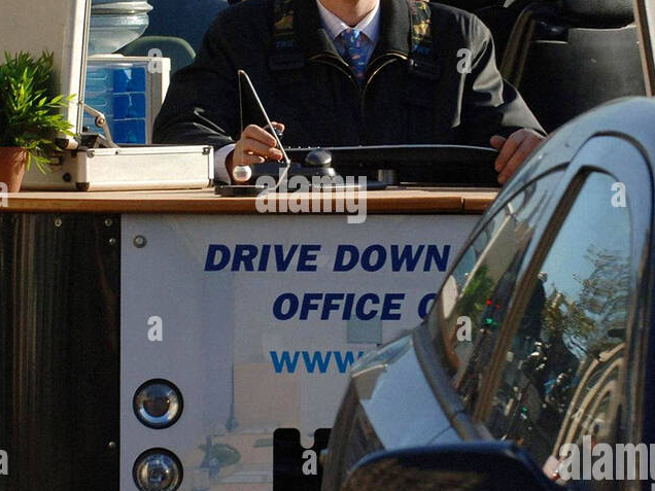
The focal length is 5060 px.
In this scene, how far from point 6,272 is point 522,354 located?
3.37m

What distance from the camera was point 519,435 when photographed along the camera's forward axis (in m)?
7.01

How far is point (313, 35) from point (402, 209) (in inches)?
95.7

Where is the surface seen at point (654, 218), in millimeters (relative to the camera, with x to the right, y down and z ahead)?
(413, -34, 6390)

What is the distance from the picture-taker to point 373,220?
10990 millimetres

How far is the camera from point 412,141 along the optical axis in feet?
43.6

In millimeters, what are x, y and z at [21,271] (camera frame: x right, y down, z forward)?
(-638, 54, 10531)

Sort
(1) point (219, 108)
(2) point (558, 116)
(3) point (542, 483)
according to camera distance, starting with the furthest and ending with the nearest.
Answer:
(2) point (558, 116)
(1) point (219, 108)
(3) point (542, 483)

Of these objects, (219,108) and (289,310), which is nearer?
(289,310)

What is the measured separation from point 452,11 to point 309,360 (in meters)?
2.86

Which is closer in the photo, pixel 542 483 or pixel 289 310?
pixel 542 483

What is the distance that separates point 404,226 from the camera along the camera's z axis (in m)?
11.0

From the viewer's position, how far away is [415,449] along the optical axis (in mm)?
6343

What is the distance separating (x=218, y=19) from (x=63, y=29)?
217cm

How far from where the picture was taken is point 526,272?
25.2 feet

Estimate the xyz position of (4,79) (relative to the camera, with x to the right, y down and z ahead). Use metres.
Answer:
(-0.70, -0.36, 11.00)

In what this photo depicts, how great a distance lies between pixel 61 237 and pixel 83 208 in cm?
8

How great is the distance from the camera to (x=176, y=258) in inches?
420

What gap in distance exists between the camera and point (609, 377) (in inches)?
251

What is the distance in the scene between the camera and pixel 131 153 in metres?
11.0

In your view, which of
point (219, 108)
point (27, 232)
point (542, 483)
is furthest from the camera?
point (219, 108)

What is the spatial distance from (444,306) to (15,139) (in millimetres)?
2447
